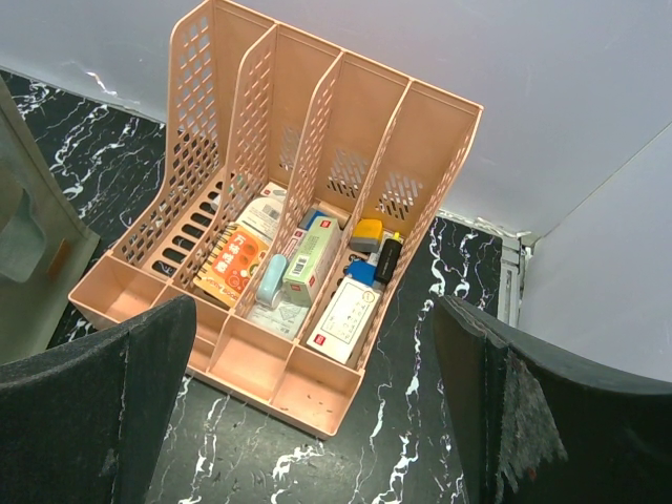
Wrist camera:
Query: the depth at the point at (x=293, y=429) (centimetres)? Round it. Write numbers in words.
Result: Forty-nine centimetres.
Query: Need depth of the point at (x=467, y=144) from the camera. Report lengths in centimetres. Round it. Write numbers in words.
Result: Forty-one centimetres.
Query: Measure how far the point at (x=293, y=429) and the point at (x=406, y=104) are from each other. Report lengths in centimetres. Round it. Write numbers in words.
Result: Forty centimetres.
Query: I'd like the distance from the camera to the point at (x=590, y=225). Report lengths in centimetres. Round it. Write numbers in words.
Result: Fifty-nine centimetres.
Query: For the point at (x=406, y=104) and the point at (x=130, y=331), which is farther from the camera?
Result: The point at (x=406, y=104).
